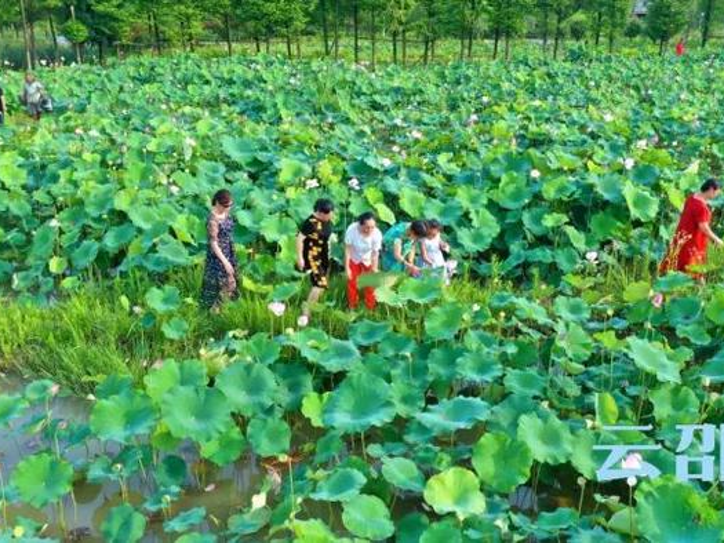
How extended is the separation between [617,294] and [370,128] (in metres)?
6.27

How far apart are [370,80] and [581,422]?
13159 mm

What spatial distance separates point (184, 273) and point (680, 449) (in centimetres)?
390

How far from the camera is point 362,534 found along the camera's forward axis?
271 centimetres

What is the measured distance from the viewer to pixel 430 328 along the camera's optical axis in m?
4.21

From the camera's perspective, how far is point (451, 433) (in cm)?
390

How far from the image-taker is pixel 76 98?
13.3m

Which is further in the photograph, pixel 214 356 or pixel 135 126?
pixel 135 126

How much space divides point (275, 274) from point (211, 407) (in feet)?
7.93

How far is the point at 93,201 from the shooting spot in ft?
21.2

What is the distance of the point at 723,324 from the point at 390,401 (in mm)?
2320

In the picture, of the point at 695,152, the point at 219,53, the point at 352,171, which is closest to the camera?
the point at 352,171

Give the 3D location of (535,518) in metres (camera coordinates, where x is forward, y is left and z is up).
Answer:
(3.33, -0.78, -1.11)

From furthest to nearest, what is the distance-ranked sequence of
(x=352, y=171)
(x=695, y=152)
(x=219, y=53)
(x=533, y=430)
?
(x=219, y=53)
(x=695, y=152)
(x=352, y=171)
(x=533, y=430)

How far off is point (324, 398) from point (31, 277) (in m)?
3.22

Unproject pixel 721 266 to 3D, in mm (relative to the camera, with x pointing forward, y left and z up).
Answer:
(5763, -2814, 38)

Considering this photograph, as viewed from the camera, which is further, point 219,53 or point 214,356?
point 219,53

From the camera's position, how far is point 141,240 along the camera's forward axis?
5.83 m

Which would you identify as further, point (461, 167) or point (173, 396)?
point (461, 167)

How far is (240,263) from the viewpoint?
18.9 ft

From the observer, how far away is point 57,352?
186 inches

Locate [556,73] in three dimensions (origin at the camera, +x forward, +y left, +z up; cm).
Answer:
(1766, -463, 471)

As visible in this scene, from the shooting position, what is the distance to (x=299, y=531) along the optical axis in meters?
2.62
